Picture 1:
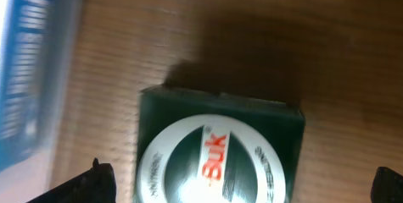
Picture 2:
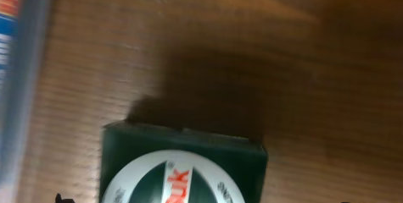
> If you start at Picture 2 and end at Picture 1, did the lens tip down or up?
down
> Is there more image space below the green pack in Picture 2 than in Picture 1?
no
